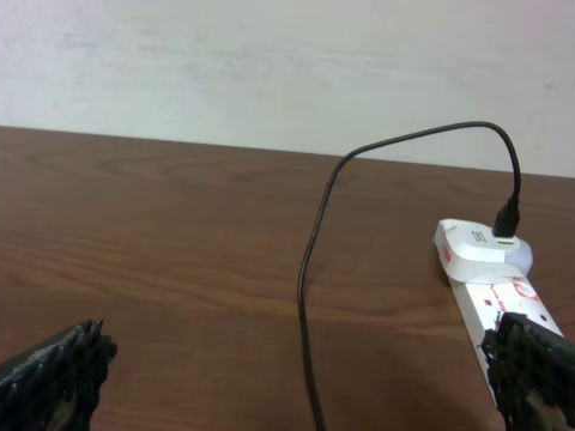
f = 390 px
In the left-right direction, the power strip at pixel (503, 298) is displaced from the claw by 17.0 centimeters right.
Along the tool axis, the power strip at pixel (503, 298) sits beyond the tool tip by 18.3 centimeters.
